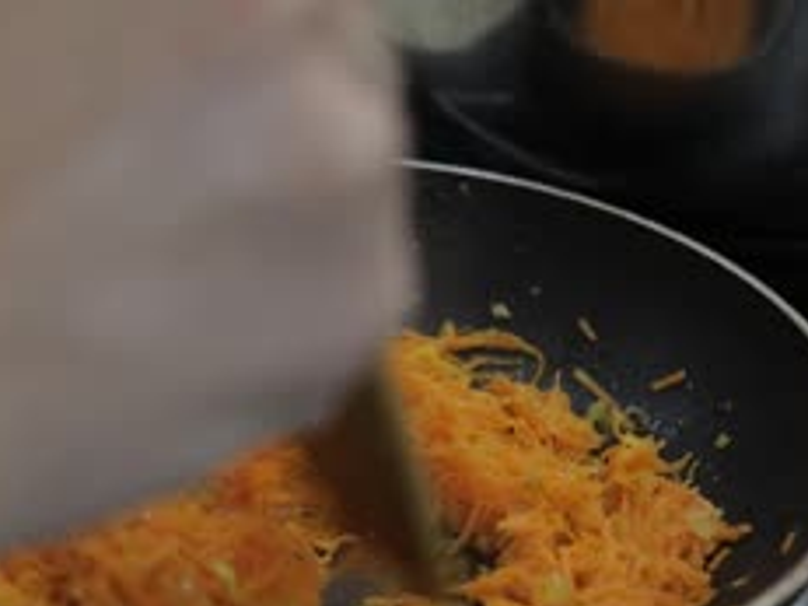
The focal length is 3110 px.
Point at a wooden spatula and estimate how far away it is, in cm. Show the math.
Pixel: (386, 485)
Endpoints: (351, 394), (431, 593)
Apparent size = √((431 − 351)² + (593 − 394)²) = 214 px
Physical size ≈ 5.5 cm
Depth = focal length × physical size / apparent size = 3110 × 5.5 / 214 = 79.9 cm
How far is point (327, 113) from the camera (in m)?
0.65
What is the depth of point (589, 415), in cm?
96.2
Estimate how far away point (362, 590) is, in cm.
88.9
